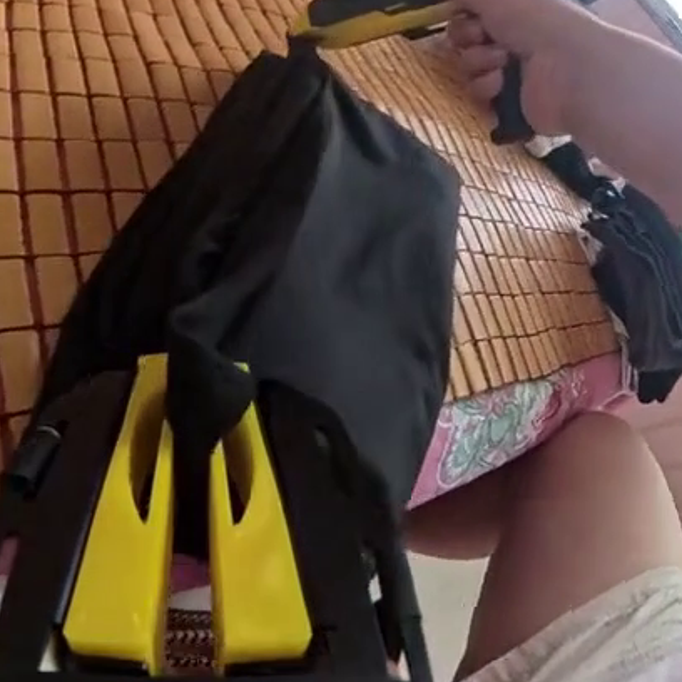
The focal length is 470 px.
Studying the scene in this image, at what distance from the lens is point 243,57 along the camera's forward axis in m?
0.392

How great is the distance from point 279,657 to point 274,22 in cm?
55.9

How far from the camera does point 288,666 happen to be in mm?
60

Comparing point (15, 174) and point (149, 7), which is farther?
point (149, 7)

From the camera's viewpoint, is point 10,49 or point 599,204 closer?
point 10,49

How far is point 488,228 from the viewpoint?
1.750ft

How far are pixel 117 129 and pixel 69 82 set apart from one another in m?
0.056

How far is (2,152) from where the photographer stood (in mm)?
223

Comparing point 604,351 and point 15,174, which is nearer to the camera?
point 15,174

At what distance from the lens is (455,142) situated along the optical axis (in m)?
0.576

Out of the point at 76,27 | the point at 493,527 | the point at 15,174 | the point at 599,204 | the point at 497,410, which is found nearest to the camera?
the point at 15,174

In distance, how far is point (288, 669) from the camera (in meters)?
0.060

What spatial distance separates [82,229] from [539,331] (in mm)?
477

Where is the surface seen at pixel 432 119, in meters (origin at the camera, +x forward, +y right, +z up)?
(0.563, 0.126, 0.273)

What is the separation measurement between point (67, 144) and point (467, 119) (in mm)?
559

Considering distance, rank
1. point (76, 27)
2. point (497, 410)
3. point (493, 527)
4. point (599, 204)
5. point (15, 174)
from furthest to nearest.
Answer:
point (599, 204) > point (493, 527) > point (497, 410) > point (76, 27) > point (15, 174)

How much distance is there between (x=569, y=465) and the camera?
49.6 centimetres

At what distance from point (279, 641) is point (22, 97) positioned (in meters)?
0.344

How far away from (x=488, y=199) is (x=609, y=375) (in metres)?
0.311

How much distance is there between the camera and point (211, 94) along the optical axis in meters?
0.348

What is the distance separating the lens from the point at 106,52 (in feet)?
0.989

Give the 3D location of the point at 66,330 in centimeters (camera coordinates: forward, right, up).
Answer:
(20.6, -13.6, 0.6)

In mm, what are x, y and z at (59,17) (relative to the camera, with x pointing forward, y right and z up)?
(289, -214, 278)
